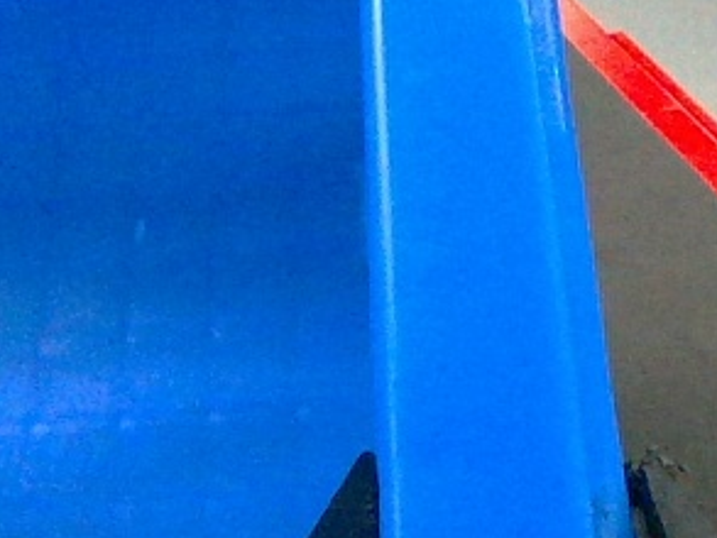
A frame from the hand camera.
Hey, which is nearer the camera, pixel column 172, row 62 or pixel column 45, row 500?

Of pixel column 172, row 62 and pixel column 45, row 500, the camera is closer to pixel column 45, row 500.

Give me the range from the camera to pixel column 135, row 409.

The picture puts pixel column 135, row 409 at a depth of 23.8 cm.

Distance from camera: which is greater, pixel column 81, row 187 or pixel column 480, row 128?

Of pixel column 81, row 187 and pixel column 480, row 128, the more distant from the viewpoint is pixel column 81, row 187.

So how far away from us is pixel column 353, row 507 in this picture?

From the lens, pixel column 353, row 507 is about 8.0 cm away.

